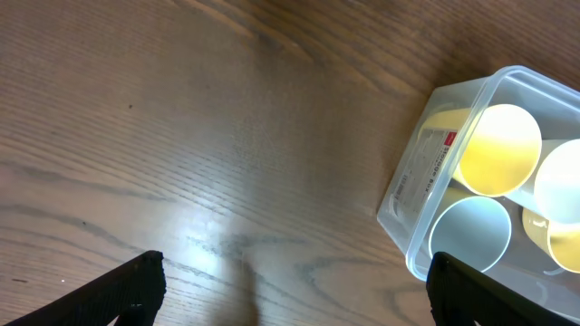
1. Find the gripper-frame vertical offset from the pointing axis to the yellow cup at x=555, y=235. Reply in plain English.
The TCP, moving up or down in the gripper frame to center on the yellow cup at x=555, y=235, needs to go 13 cm down.
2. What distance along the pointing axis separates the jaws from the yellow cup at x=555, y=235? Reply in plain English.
Depth-wise, along the approach, the yellow cup at x=555, y=235 lies in front of the fingers by 18 cm.
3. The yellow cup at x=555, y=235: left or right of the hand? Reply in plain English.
To grasp the yellow cup at x=555, y=235, the jaws have to slide right.
